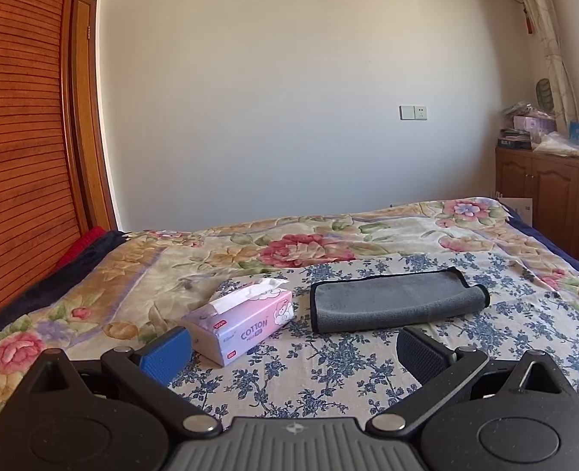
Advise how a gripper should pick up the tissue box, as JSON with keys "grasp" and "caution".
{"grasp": "close gently on the two long sides", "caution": "avoid crushing the box or pulling the tissue out of the top"}

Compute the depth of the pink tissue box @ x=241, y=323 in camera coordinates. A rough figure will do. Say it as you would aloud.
sixteen inches

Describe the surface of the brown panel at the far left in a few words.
horizontal grooves or slats

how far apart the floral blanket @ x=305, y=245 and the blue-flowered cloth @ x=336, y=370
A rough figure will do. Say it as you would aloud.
twenty-two inches

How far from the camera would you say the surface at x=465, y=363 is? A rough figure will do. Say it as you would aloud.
three inches

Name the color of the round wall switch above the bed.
It's rectangular, not round, and white.

